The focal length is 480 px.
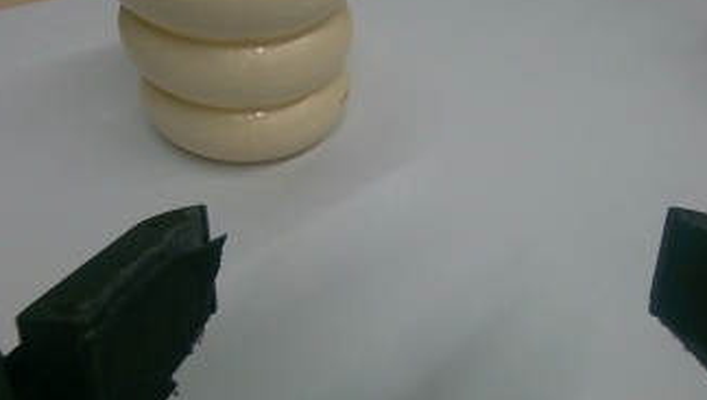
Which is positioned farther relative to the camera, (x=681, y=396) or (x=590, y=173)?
(x=590, y=173)

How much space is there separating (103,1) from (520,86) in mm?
284

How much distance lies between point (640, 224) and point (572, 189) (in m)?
0.04

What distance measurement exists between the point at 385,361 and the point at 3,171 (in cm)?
19.2

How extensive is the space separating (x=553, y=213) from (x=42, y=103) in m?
0.27

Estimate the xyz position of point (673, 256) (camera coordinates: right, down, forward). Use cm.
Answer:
(5.8, 1.0, 8.1)

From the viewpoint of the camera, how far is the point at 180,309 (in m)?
0.08

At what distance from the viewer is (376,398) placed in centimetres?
17.0

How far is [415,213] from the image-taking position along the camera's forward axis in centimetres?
22.7

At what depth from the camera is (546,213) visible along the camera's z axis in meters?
0.23

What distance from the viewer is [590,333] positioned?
190mm

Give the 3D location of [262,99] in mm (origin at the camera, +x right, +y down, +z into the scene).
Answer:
(-37, -42, 202)

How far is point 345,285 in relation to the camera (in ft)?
0.65

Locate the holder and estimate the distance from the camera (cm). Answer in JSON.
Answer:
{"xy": [234, 53], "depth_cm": 18.7}

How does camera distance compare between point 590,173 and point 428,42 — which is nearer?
point 590,173

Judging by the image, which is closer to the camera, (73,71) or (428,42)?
(73,71)

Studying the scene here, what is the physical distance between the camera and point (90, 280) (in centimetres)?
6.5

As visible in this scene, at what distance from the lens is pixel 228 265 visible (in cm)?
20.2
